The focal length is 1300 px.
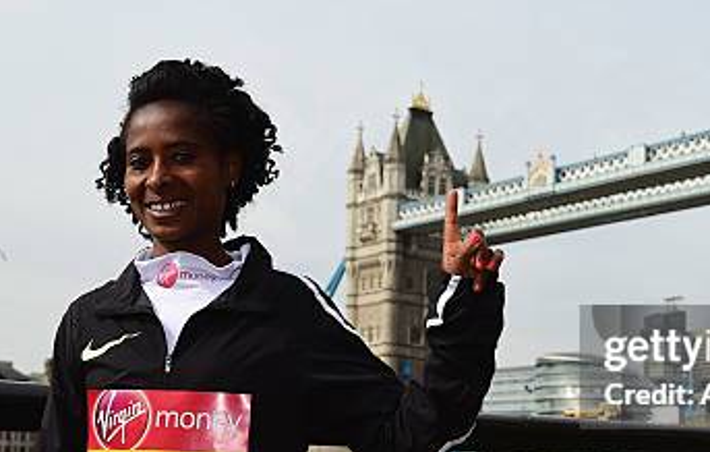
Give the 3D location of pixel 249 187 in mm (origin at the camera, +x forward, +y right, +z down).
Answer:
(1418, -113, -41)

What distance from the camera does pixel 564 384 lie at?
117 feet

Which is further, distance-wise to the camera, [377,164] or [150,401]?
[377,164]

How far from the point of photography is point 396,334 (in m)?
45.5

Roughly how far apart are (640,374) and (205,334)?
99.3ft

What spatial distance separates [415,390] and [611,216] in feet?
119

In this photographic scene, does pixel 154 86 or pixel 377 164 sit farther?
pixel 377 164

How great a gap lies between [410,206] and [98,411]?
45584 mm

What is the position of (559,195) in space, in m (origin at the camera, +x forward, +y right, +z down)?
(37.73, 5.98, -0.88)

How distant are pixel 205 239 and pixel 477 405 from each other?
313mm

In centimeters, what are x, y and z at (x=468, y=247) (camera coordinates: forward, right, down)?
(118, 10, 2)

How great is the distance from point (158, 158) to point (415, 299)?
4500cm

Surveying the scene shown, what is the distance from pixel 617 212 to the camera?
36.4 meters

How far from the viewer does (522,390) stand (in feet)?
125

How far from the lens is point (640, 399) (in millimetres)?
30050

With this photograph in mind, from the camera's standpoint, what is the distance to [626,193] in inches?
1459

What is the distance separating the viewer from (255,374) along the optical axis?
3.91 ft

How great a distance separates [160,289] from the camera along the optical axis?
49.0 inches

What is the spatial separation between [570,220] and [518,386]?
548 centimetres

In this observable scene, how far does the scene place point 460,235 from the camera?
121 cm

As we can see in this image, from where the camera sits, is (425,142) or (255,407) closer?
(255,407)
